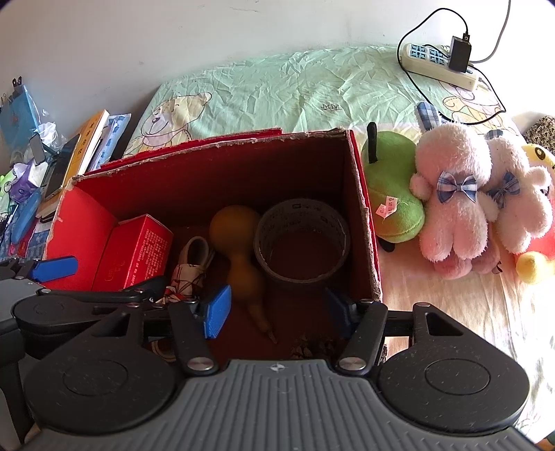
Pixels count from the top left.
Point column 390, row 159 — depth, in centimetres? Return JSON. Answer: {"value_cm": 19.5}
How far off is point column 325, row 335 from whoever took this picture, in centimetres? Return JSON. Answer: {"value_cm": 20.0}
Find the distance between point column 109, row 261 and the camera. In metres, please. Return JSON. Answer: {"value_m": 0.219}
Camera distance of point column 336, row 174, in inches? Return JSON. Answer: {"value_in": 7.5}
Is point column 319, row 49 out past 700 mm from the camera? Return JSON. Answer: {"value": false}
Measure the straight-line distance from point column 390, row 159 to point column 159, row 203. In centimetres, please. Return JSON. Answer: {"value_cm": 20.9}
